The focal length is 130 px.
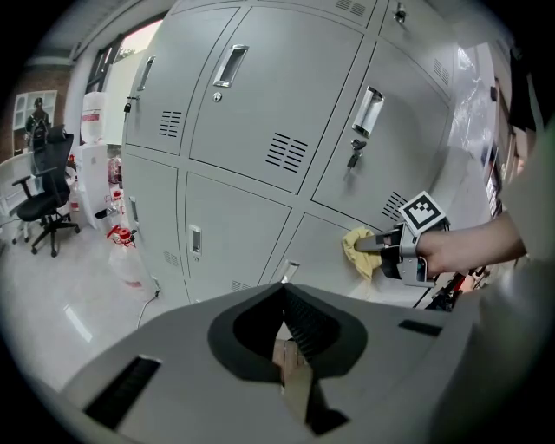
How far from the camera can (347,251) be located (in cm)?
28.8

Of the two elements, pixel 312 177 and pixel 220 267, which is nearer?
pixel 312 177

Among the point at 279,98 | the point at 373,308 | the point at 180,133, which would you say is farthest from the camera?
the point at 180,133

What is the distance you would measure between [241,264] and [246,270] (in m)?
0.031

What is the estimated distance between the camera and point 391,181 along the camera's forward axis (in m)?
0.240

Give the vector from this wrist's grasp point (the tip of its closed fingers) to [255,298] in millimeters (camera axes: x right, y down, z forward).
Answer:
(-24, -2, -32)

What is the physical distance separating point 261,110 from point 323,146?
0.455ft

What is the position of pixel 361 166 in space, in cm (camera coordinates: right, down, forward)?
(17.0, -11.2, 23.6)

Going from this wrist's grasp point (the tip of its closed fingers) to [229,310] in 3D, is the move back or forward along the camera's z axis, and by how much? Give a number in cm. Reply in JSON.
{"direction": "back", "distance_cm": 4.7}

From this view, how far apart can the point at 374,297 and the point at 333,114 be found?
508 millimetres

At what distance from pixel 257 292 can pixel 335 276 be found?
365 millimetres

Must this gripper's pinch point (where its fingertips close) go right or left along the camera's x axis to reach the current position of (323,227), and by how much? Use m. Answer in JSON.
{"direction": "right", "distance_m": 0.097}

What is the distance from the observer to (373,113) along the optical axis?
0.602ft

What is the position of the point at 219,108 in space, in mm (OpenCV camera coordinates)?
(-120, -227, 205)

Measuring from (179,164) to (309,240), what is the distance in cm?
37.1

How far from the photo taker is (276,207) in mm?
291

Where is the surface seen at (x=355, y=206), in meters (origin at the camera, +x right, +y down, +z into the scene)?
(0.174, -0.031, 0.275)

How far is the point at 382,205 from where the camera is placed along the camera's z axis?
0.266m

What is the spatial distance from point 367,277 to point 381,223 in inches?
5.58

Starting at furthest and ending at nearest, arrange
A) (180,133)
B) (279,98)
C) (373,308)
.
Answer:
1. (180,133)
2. (279,98)
3. (373,308)

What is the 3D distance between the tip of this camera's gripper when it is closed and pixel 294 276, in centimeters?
30.0

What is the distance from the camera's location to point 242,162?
0.253 m

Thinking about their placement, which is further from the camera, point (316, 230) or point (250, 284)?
point (250, 284)

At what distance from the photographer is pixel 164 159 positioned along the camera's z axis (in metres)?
0.253

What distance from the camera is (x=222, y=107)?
203 mm

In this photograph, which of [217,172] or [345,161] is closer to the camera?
[345,161]

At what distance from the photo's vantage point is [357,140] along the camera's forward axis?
0.694 ft
